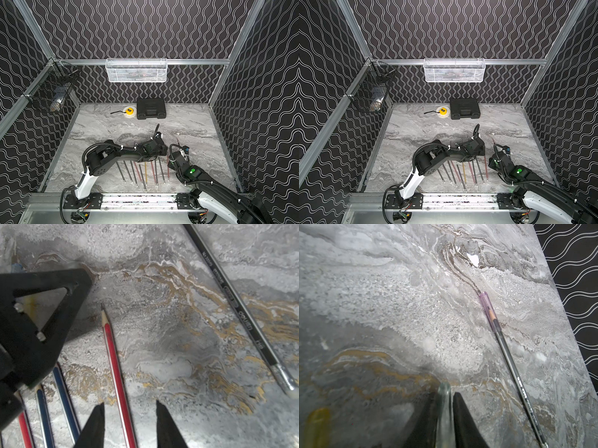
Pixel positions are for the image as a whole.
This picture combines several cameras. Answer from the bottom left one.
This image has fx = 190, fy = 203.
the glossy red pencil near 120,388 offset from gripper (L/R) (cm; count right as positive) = -1.1
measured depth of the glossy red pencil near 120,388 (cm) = 15.3
